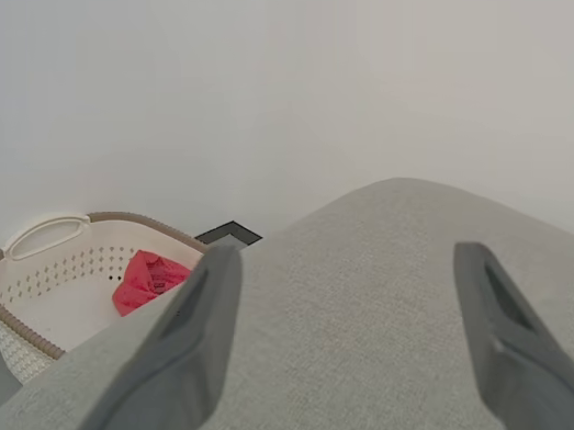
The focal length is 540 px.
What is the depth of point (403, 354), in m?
0.319
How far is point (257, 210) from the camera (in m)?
0.973
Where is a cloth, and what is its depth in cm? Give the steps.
Position in the image: (154, 274)
Opposite edges: (112, 295), (171, 260)
Apparent span = √((171 - 112)² + (295 - 260)²) = 69 px
Physical span ≈ 8.3 cm
Distance = focal length · physical span / apparent span = 540 · 8.3 / 69 = 65.0 cm
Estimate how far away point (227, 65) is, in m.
0.833
